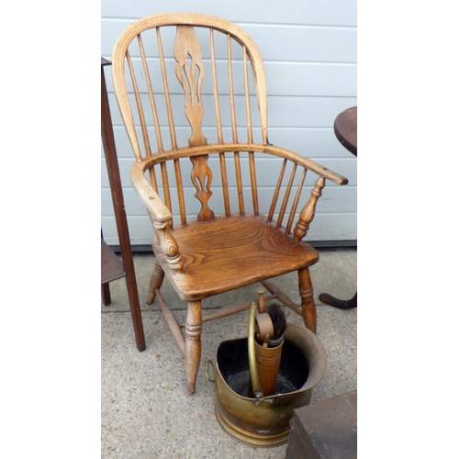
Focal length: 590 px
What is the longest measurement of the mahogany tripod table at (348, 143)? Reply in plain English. The true length of the mahogany tripod table at (348, 143), not its pixel size, is 0.62 meters.
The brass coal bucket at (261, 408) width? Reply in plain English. Measured across, the brass coal bucket at (261, 408) comes to 0.29 meters.
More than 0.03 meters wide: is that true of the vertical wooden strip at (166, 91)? No.
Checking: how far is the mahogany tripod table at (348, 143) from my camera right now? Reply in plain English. The picture puts the mahogany tripod table at (348, 143) at a depth of 1.74 meters.
